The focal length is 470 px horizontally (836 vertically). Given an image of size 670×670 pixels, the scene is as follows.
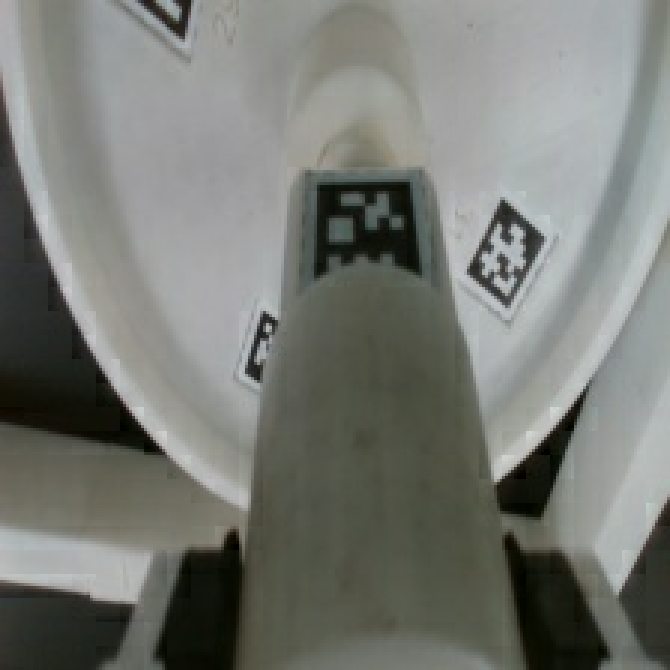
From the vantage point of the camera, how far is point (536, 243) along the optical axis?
15.5 centimetres

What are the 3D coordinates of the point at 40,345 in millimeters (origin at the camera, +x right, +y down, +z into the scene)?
(-115, 3, 182)

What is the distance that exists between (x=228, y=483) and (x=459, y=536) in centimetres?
13.0

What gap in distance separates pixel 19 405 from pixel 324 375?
174mm

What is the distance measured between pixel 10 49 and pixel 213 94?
5.1cm

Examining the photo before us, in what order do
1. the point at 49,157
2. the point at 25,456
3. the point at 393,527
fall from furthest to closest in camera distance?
the point at 25,456 → the point at 49,157 → the point at 393,527

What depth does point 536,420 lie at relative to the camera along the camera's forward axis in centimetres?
16.8

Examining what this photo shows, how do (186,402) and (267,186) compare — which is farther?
(186,402)

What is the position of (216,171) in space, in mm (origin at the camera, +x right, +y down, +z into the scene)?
(-38, -27, 146)

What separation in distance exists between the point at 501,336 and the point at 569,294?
0.076 ft

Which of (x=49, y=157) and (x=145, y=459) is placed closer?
(x=49, y=157)

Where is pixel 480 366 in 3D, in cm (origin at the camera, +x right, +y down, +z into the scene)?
(5.1, 0.8, 17.3)

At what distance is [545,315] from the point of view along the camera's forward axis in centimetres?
16.4

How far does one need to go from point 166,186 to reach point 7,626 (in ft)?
0.657

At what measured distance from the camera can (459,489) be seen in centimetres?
6.9

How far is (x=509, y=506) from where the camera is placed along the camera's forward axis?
21.5 centimetres

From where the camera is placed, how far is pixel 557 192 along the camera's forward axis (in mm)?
149

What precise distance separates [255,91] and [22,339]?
11.4 cm

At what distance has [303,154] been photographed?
12.2cm

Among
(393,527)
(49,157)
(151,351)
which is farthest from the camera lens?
(151,351)

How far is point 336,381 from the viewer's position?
0.074 metres

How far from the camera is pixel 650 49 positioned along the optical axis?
132 millimetres

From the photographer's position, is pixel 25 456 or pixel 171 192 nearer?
pixel 171 192
